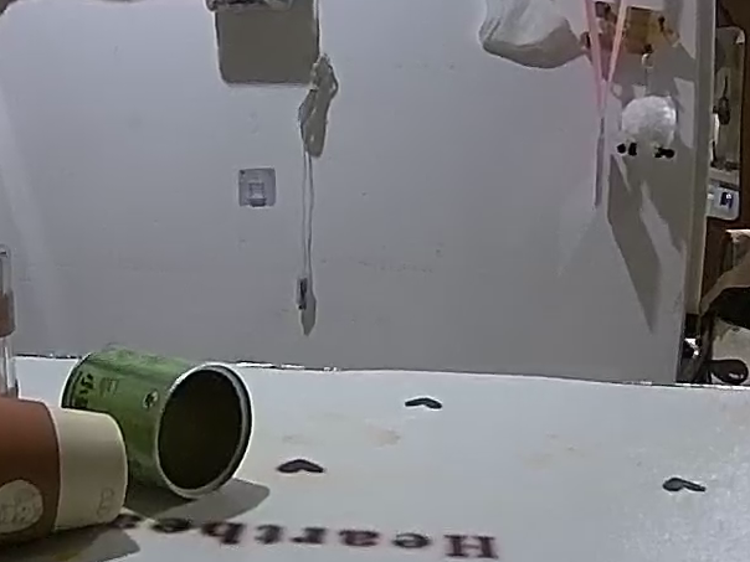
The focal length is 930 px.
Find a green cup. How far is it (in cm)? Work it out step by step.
Position in the image: (189, 434)
Edges: (145, 481), (166, 356)
Span in pixels = √((166 − 145)² + (481 − 356)²) = 127 px
Actual span ≈ 6.7 cm
Depth = focal length × actual span / span in pixels = 930 × 6.7 / 127 = 49.1 cm
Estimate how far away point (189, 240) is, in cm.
136.9
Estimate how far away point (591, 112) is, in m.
1.27
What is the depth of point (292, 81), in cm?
130.3
